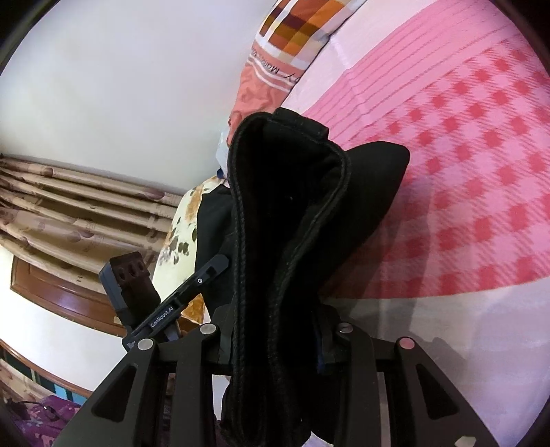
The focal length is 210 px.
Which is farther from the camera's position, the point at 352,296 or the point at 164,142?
the point at 164,142

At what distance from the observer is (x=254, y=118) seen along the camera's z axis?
0.244ft

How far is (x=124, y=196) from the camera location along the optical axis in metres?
1.059

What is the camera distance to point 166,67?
46.4 cm

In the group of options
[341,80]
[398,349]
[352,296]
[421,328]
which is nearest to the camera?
[398,349]

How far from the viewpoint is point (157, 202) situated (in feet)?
3.812

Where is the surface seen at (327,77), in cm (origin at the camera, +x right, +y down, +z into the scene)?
(8.7, -25.4, 27.0)

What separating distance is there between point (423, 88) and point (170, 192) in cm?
141.6

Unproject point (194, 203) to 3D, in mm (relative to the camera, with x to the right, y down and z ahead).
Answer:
(-347, -131, 869)

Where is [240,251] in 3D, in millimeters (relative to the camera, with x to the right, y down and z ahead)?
(-12, 6, 73)

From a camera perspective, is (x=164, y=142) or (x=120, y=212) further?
(x=120, y=212)

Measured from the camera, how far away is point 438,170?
0.351 ft

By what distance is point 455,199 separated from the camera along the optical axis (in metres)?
0.094

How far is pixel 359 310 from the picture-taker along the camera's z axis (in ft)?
0.491

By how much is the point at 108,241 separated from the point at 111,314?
46.8cm

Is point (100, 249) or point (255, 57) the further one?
point (100, 249)

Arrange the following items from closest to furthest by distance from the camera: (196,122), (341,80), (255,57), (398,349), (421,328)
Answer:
(398,349) → (421,328) → (341,80) → (255,57) → (196,122)

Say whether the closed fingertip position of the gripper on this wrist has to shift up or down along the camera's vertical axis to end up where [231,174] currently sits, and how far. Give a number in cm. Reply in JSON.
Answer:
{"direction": "up", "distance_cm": 5.9}

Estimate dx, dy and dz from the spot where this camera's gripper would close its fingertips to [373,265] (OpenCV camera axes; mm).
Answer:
(75, -12, 20)

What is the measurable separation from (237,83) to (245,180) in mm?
675

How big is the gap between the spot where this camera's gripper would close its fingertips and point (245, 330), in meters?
0.061

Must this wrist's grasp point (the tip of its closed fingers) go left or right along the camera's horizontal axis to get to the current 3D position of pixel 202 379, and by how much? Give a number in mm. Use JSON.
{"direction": "left", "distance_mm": 23}

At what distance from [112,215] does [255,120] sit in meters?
1.317

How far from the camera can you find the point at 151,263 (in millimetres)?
1120

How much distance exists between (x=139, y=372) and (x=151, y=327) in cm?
16.6

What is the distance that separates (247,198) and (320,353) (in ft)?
0.211

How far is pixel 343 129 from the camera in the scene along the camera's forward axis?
21.5cm
